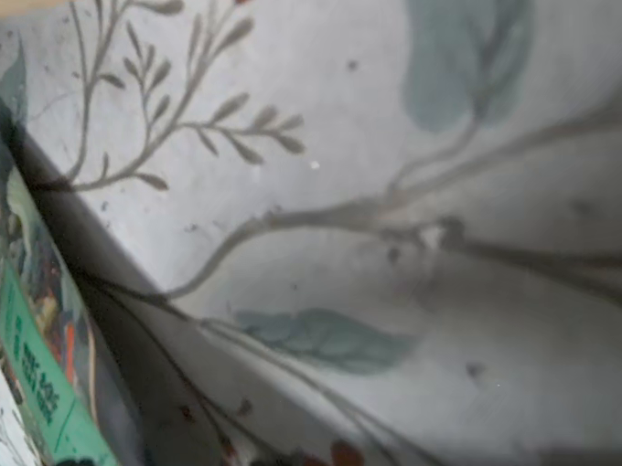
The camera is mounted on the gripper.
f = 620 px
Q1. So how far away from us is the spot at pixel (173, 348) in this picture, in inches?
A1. 4.2 inches.

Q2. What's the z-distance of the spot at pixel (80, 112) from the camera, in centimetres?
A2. 9.9 centimetres.

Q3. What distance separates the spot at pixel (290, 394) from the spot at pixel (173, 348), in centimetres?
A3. 2.5 centimetres.

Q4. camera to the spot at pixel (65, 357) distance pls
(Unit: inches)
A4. 4.6 inches.

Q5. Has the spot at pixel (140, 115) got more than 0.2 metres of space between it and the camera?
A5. No.

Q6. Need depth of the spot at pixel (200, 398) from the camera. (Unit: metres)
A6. 0.107 metres.

